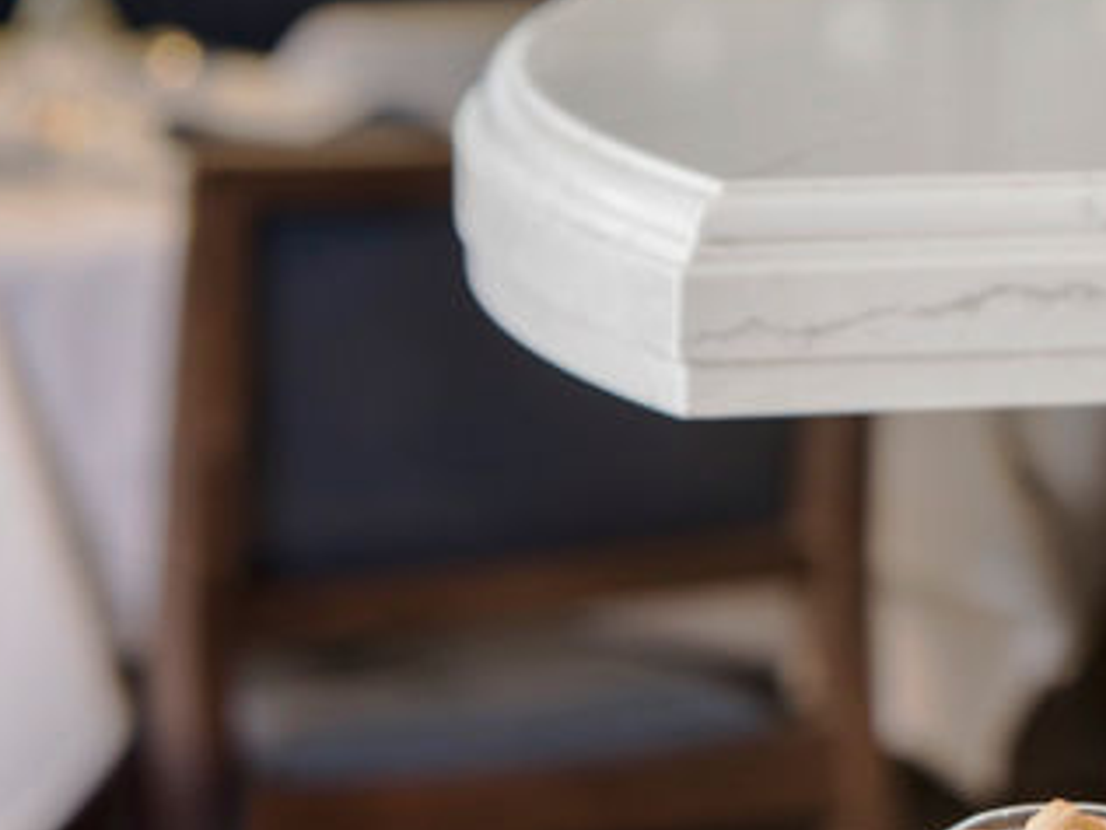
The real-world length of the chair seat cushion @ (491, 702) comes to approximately 0.38 m.
